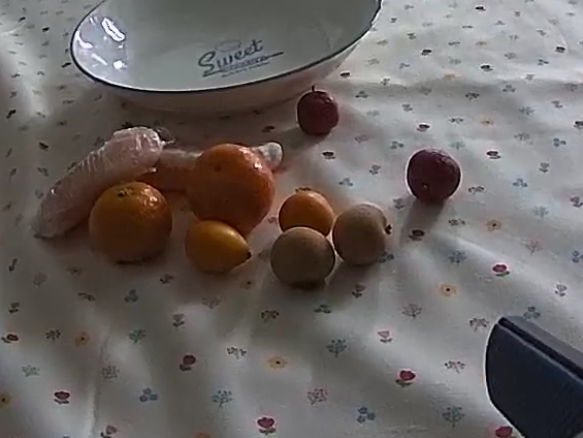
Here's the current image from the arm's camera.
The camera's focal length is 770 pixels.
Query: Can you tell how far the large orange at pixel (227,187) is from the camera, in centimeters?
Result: 35.5
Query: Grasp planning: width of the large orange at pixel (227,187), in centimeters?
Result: 4.1
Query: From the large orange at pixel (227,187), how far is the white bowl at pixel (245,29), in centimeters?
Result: 21.3
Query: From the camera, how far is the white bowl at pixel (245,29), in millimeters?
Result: 543
